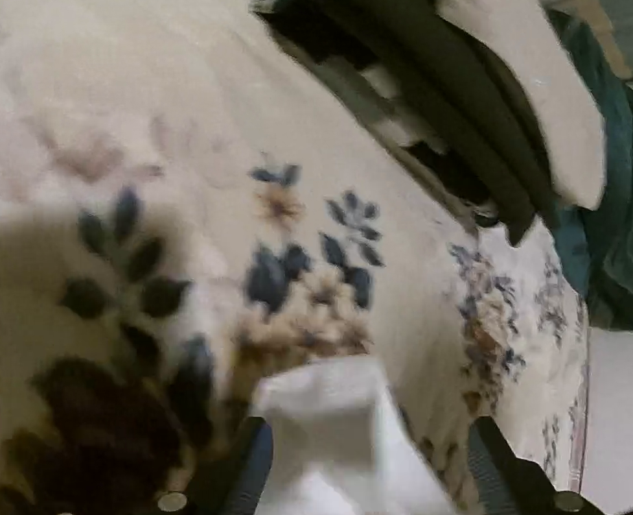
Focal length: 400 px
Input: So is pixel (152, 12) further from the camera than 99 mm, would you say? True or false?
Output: true
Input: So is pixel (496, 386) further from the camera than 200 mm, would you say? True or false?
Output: true
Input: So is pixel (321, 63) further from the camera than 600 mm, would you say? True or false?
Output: false
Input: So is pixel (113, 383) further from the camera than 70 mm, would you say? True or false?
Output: true
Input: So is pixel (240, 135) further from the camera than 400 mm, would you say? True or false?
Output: false
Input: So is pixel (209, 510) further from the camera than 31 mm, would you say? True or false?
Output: true
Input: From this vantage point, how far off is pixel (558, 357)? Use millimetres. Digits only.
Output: 634
